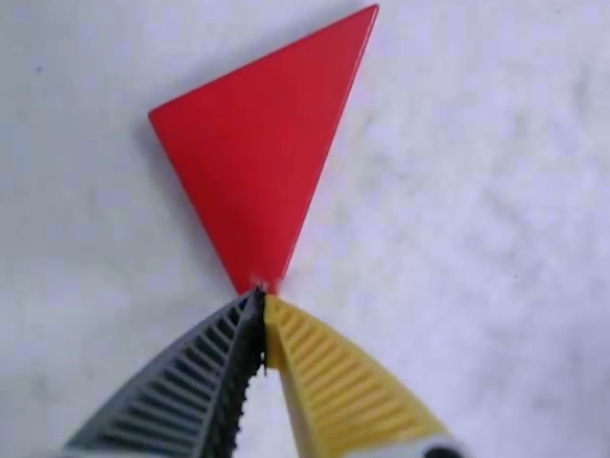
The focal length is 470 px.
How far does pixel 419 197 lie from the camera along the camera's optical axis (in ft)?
0.446

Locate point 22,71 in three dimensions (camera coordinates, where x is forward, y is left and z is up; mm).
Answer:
(131, 79, 44)

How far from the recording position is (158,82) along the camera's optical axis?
13.2 cm

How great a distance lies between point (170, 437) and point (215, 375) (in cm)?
1.6

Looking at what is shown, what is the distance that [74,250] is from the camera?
136 millimetres

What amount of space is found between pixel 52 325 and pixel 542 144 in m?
0.150

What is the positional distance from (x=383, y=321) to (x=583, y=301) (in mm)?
58

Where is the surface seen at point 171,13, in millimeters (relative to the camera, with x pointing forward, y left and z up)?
(130, 37, 60)

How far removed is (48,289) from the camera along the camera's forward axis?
0.449 ft

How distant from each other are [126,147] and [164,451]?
0.086m

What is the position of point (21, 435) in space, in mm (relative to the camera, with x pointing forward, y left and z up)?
(141, 85, -62)

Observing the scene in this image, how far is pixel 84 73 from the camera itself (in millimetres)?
131

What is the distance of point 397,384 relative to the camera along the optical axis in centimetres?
9.4

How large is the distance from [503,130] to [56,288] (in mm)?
136

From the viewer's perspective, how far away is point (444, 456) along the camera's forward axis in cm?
7.8

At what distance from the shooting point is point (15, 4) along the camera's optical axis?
12.9 cm

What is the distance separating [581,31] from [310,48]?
2.98 inches

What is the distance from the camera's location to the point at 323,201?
0.135 meters
